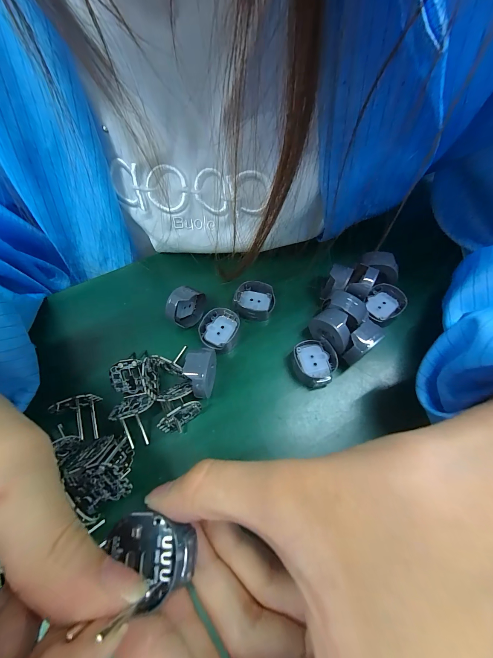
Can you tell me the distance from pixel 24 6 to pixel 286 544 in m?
0.23

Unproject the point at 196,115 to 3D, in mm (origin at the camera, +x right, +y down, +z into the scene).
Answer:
(-26, -113, 136)

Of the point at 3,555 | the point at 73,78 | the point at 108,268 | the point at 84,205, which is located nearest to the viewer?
the point at 3,555

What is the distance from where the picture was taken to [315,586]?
0.200 ft

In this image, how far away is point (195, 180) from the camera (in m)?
0.17

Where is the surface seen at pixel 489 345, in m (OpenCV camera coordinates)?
(0.082, 0.006, 0.087)

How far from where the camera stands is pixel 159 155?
0.16 metres

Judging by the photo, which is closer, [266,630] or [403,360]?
[266,630]

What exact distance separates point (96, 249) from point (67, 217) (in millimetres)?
30

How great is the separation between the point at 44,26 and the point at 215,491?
0.688 ft

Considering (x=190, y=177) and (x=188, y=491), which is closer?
(x=188, y=491)

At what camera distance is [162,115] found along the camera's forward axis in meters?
0.14

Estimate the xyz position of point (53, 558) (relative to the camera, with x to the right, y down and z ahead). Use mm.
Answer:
(-51, 61, 68)

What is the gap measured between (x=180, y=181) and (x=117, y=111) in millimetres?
45

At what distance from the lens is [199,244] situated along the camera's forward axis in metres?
0.19

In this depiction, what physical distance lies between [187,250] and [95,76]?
10.1 cm

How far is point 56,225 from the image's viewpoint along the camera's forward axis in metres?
0.19

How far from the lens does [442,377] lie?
0.342 feet

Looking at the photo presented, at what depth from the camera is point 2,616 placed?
0.07 meters

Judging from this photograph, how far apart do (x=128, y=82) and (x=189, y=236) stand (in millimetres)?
85

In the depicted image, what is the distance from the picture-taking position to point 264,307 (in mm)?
181

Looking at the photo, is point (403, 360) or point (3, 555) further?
point (403, 360)

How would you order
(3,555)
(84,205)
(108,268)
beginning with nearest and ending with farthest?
(3,555)
(84,205)
(108,268)
